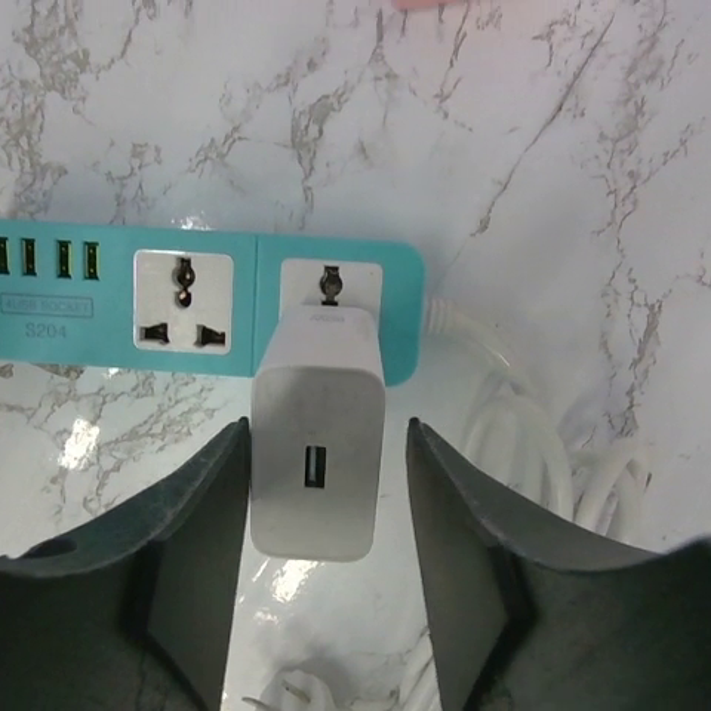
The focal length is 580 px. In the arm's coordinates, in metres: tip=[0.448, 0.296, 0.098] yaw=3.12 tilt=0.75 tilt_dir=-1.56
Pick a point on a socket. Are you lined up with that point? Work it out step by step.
Socket: at (181, 288)
Going straight down, the gripper lands at: (327, 437)
Gap right in the picture ~ -0.051 m
Gap up in the picture ~ 0.039 m
Picture right, in the arm's axes = (cos(yaw), sin(yaw)) = (cos(3.12), sin(3.12)) = (-1.000, 0.022)
Picture up, in the arm's axes = (-sin(yaw), cos(yaw)) = (-0.022, -1.000)
Move = gap right * picture right + gap up * picture up = -0.051 * (-1.000, 0.022) + 0.039 * (-0.022, -1.000) = (0.050, -0.040) m
New position = tip + move = (0.448, 0.296) + (0.050, -0.040) = (0.498, 0.256) m
Distance to move = sqrt(0.050**2 + (-0.040)**2) = 0.064 m
Lined up (within 0.02 m)? 0.064 >= 0.02, so no
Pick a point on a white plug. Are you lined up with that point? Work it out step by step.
White plug: at (319, 399)
Going straight down, the gripper lands at: (327, 437)
Gap right in the picture ~ -0.001 m
Gap up in the picture ~ 0.013 m
Picture right, in the arm's axes = (cos(yaw), sin(yaw)) = (cos(3.12), sin(3.12)) = (-1.000, 0.022)
Picture up, in the arm's axes = (-sin(yaw), cos(yaw)) = (-0.022, -1.000)
Move = gap right * picture right + gap up * picture up = -0.001 * (-1.000, 0.022) + 0.013 * (-0.022, -1.000) = (0.001, -0.013) m
New position = tip + move = (0.448, 0.296) + (0.001, -0.013) = (0.449, 0.283) m
Distance to move = sqrt(0.001**2 + (-0.013)**2) = 0.013 m
Lined up (within 0.02 m)? 0.013 < 0.02, so yes
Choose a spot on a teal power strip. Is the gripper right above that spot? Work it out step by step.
Teal power strip: at (57, 292)
Going straight down, the gripper lands at: (327, 437)
Gap right in the picture ~ -0.094 m
Gap up in the picture ~ 0.038 m
Picture right, in the arm's axes = (cos(yaw), sin(yaw)) = (cos(3.12), sin(3.12)) = (-1.000, 0.022)
Picture up, in the arm's axes = (-sin(yaw), cos(yaw)) = (-0.022, -1.000)
Move = gap right * picture right + gap up * picture up = -0.094 * (-1.000, 0.022) + 0.038 * (-0.022, -1.000) = (0.093, -0.040) m
New position = tip + move = (0.448, 0.296) + (0.093, -0.040) = (0.541, 0.256) m
Distance to move = sqrt(0.093**2 + (-0.040)**2) = 0.101 m
Lined up (within 0.02 m)? 0.101 >= 0.02, so no
